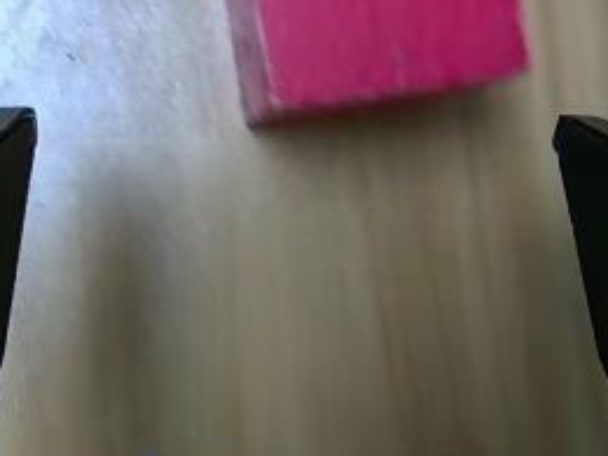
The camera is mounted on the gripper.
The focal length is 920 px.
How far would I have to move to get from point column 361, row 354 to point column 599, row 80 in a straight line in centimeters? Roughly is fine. 6 cm
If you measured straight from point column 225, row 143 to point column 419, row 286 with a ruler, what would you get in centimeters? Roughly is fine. 4 cm
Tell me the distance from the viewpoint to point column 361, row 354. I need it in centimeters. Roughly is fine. 16 cm
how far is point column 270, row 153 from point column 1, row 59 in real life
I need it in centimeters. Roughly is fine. 5 cm
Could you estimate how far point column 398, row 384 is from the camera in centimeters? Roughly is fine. 16 cm
